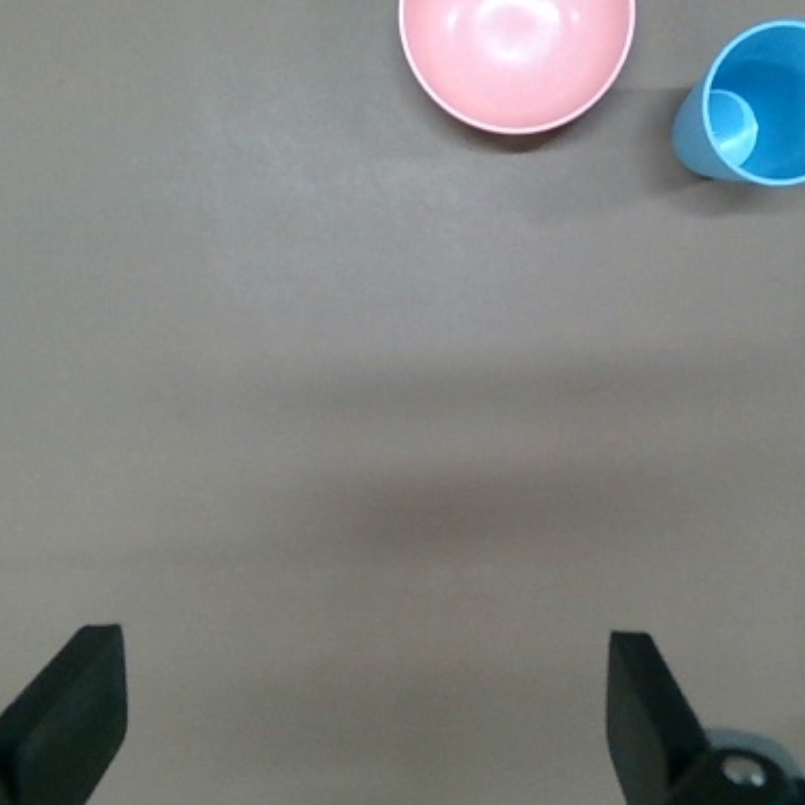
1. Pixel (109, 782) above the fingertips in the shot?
No
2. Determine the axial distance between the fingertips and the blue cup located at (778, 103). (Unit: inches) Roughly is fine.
About 14 inches
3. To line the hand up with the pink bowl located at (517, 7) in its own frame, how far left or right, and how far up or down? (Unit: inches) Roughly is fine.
3 inches right / 9 inches up
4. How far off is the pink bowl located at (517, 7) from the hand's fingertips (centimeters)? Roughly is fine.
About 44 centimeters
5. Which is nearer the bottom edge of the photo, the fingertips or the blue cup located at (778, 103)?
The fingertips
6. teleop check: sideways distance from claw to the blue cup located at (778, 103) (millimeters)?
223 millimeters right
